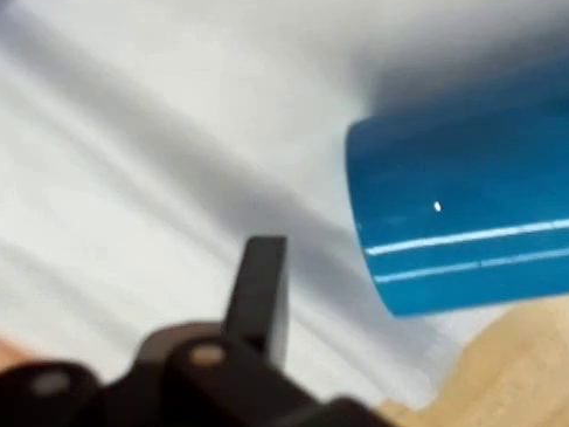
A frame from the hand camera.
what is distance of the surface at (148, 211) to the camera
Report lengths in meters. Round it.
0.32 meters from the camera.

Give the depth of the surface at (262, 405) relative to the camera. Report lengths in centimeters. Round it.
Estimated at 10 centimeters.

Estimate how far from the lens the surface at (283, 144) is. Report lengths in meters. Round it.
The depth is 0.30 meters.

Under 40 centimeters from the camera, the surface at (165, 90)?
yes

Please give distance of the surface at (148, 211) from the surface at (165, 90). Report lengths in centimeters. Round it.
Roughly 5 centimeters.

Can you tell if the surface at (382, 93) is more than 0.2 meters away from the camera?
yes

